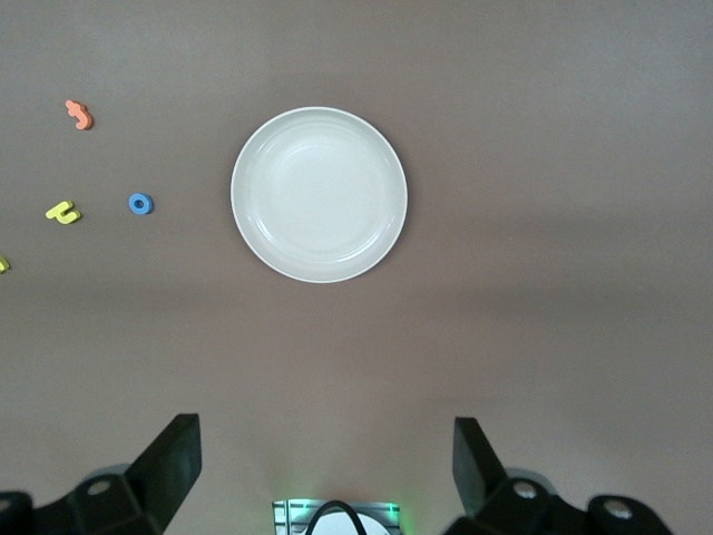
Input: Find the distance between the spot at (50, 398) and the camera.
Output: roughly 61.5 centimeters
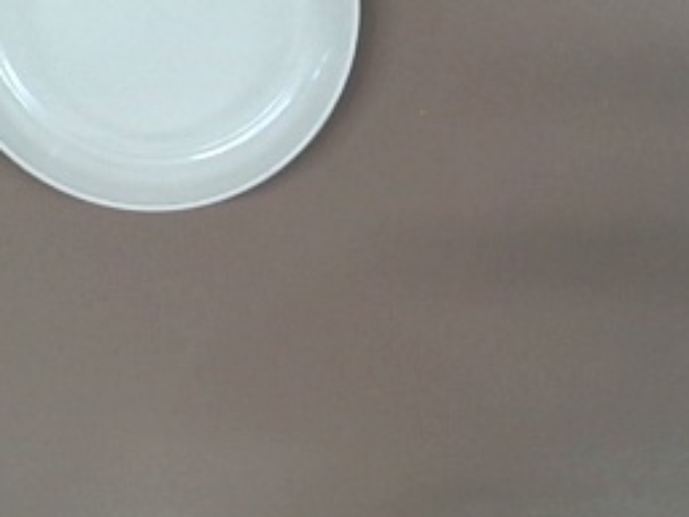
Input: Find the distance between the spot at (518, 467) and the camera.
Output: roughly 61.5 centimeters
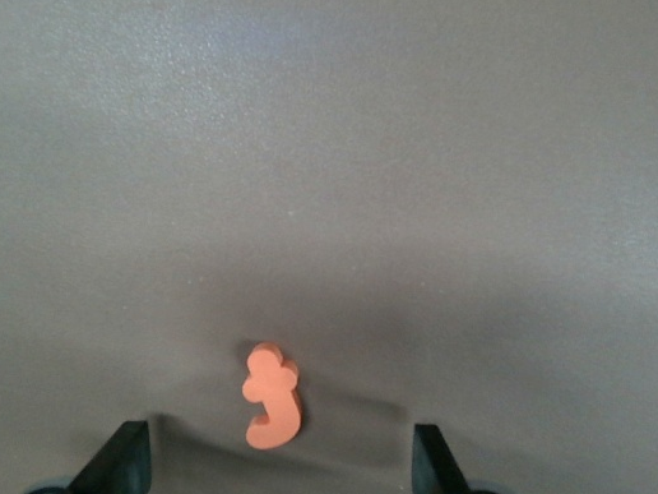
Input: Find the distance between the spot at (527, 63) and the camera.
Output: roughly 14.5 centimeters
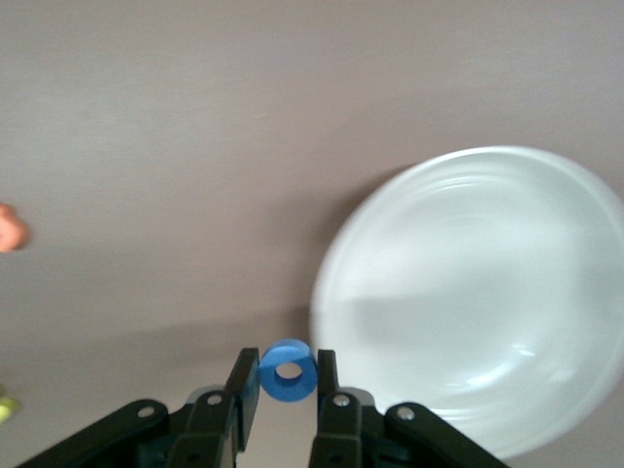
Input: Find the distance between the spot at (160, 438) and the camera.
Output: roughly 10.6 centimeters
